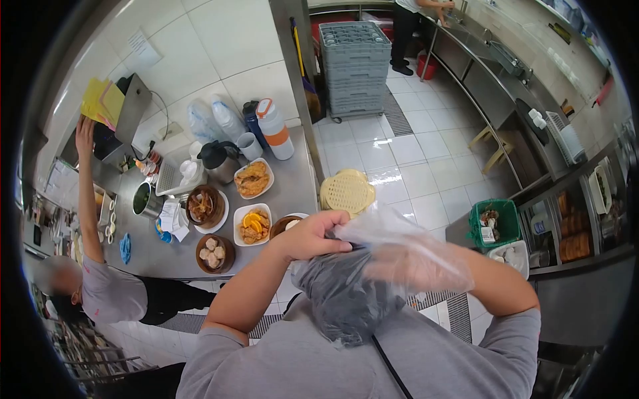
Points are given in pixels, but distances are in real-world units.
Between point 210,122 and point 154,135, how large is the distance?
1.164 ft

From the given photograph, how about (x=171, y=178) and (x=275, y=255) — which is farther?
(x=171, y=178)

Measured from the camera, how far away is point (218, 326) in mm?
298

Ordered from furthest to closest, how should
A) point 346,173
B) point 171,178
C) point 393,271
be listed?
point 346,173
point 171,178
point 393,271

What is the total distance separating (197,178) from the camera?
70.6cm

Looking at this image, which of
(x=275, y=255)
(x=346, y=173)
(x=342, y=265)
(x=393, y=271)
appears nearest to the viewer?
(x=393, y=271)

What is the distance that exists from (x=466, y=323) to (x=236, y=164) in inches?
78.90

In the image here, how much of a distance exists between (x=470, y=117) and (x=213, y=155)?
2.28 metres

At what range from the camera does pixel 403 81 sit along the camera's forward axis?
6.975 feet

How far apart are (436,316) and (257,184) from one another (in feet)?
5.26

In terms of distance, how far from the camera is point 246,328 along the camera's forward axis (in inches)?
13.02

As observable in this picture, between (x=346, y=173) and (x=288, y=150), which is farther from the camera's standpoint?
(x=346, y=173)

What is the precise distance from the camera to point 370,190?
3.999 feet

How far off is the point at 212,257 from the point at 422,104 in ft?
7.63

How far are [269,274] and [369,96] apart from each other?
1771mm

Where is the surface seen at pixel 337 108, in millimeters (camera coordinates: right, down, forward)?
(72, -789, 1709)

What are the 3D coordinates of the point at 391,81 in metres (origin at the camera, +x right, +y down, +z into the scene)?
(0.748, -1.387, 2.104)

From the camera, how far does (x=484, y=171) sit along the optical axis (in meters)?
1.56

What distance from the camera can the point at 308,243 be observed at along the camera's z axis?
13.32 inches

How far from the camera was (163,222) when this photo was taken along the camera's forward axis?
0.67 metres

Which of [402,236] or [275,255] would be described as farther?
[275,255]

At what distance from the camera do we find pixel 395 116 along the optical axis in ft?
6.30

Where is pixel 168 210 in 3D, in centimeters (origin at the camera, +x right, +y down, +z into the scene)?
(-70.3, 5.7, 69.1)
